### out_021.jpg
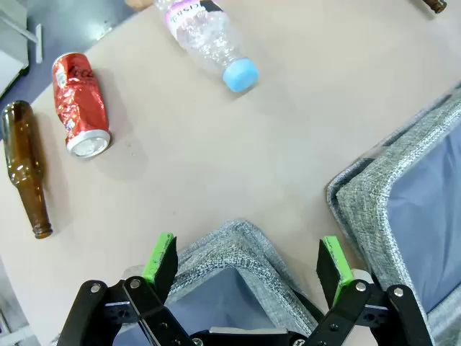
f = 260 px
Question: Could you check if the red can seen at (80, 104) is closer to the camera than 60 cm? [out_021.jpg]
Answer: yes

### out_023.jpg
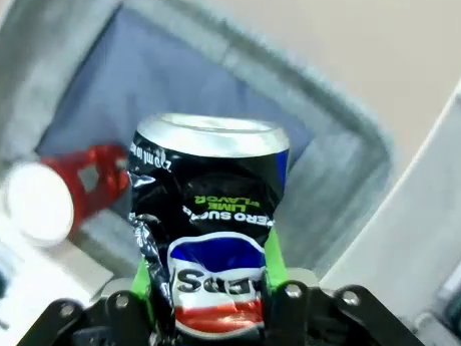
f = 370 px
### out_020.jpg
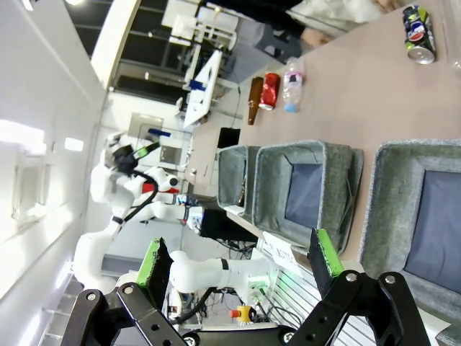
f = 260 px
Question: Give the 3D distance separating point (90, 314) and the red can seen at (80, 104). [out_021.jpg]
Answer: I get 24 cm.

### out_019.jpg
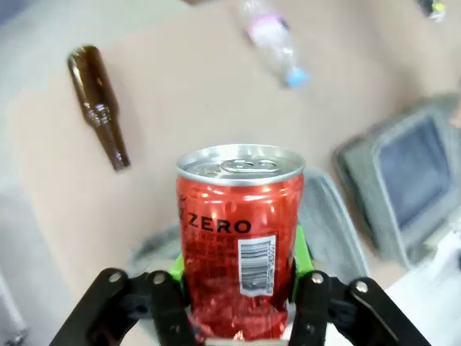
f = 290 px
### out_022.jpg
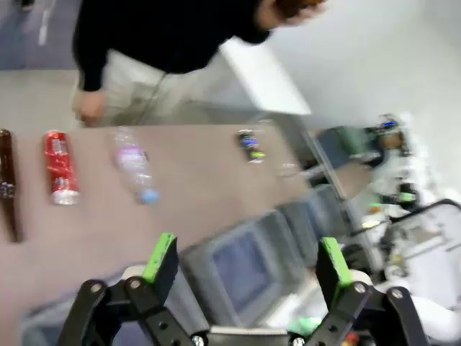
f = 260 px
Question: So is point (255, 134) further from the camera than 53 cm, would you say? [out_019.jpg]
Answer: no

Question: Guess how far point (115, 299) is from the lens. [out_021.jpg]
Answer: I'd estimate 9 cm.

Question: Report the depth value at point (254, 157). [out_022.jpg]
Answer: Point (254, 157) sits about 80 cm away.

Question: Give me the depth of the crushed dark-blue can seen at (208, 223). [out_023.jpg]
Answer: That's 11 cm.

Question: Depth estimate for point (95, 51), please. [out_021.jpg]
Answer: The depth is 29 cm.

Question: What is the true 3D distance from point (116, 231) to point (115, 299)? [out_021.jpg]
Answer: Best guess: 19 cm.

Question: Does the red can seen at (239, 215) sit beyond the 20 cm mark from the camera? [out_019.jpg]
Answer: no

